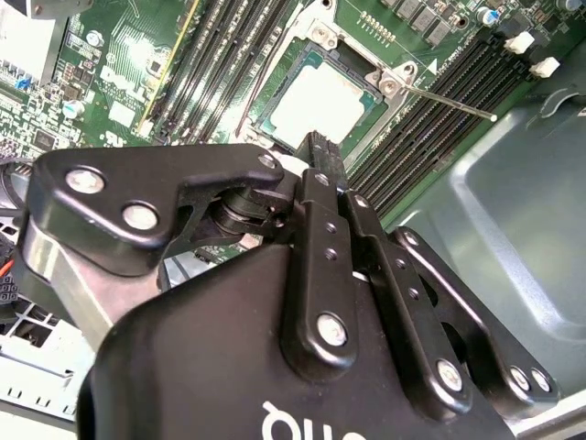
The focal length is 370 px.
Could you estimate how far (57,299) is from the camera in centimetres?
7.5

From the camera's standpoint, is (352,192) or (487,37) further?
(487,37)

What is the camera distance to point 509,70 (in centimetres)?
19.3

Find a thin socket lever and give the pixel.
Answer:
[449,102]

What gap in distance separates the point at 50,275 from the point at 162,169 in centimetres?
3.3

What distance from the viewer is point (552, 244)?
15.3 cm

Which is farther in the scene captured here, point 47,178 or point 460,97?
point 460,97

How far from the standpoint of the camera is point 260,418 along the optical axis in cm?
5.5

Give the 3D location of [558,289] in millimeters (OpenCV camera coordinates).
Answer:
(105, 28, 141)

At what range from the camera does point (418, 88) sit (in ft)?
0.67

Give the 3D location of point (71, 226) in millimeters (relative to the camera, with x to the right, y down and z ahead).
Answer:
(-40, 1, 66)

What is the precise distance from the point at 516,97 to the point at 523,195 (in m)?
0.06

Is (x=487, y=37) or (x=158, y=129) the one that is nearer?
(x=487, y=37)

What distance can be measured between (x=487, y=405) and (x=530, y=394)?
1.5 cm

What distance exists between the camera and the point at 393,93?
20.2 centimetres

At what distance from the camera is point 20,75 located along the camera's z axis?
0.21 meters

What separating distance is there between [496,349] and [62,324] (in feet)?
0.88

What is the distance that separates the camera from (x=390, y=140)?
0.729ft
